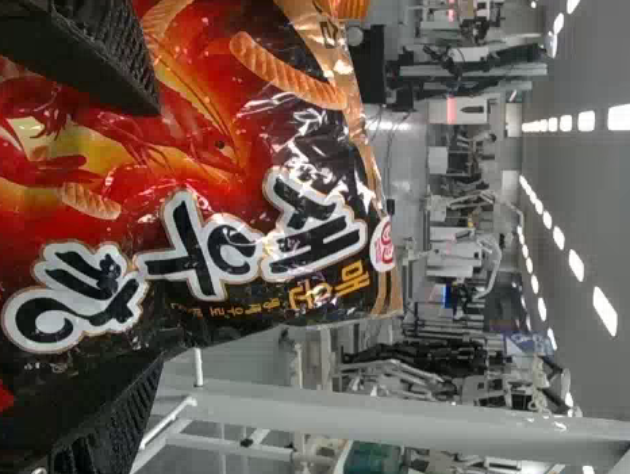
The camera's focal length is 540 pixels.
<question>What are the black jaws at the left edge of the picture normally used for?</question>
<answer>Gripping and holding objects</answer>
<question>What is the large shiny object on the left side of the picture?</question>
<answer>A bag of Korean shrimp snacks</answer>
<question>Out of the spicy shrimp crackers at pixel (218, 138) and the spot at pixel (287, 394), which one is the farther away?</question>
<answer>spot at pixel (287, 394)</answer>
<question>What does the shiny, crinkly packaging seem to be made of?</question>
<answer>Thin plastic film</answer>
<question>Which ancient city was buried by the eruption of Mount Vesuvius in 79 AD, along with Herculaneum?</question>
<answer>Pompeii</answer>
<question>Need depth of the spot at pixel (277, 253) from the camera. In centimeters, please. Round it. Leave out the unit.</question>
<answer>21</answer>
